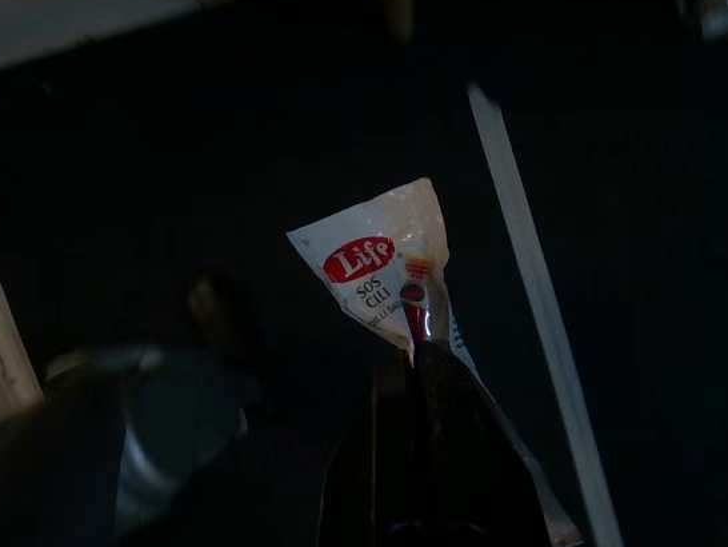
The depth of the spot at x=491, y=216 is 68 centimeters.
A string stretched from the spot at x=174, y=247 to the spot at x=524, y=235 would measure 44 centimeters.
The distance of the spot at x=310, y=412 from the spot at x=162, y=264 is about 27 centimeters.
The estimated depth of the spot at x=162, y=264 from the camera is 67 centimeters.
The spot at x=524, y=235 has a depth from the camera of 68 centimeters.
